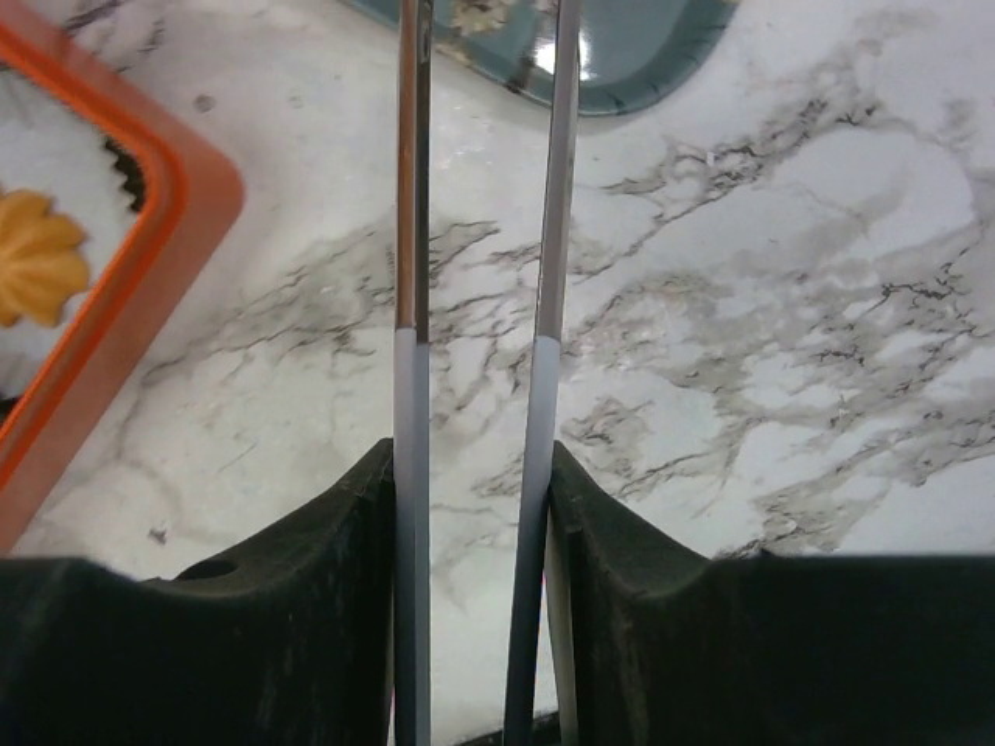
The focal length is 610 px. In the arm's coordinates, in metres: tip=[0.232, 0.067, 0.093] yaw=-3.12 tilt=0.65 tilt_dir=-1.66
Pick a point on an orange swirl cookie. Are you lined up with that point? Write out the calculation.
Orange swirl cookie: pixel (42, 268)
Spot straight below the gripper: (471, 382)
Offset right in the picture ≈ -0.133 m
Offset up in the picture ≈ 0.047 m
Picture right, in the arm's axes = (cos(yaw), sin(yaw)) = (cos(-3.12), sin(-3.12)) = (-1.000, -0.022)
Picture up, in the arm's axes = (-sin(yaw), cos(yaw)) = (0.022, -1.000)
Move = offset right × picture right + offset up × picture up = -0.133 × (-1.000, -0.022) + 0.047 × (0.022, -1.000) = (0.134, -0.044) m
Target = tip + move = (0.232, 0.067) + (0.134, -0.044) = (0.366, 0.023) m
Length of the move = √(0.134² + (-0.044)²) = 0.141 m
Lined up (within 0.02 m)? 0.141 ≥ 0.02, so no
